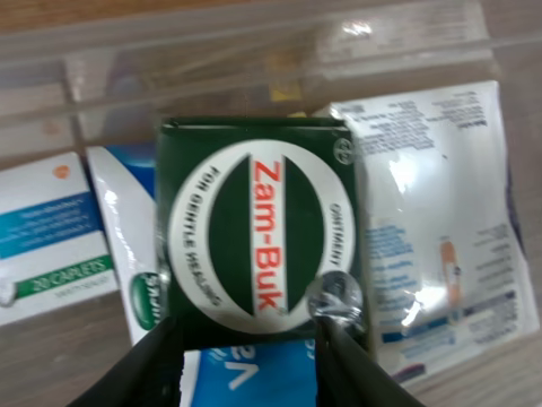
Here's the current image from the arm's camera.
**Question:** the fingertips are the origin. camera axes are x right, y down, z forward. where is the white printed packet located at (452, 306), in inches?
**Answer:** (2.9, 0.2, 1.5)

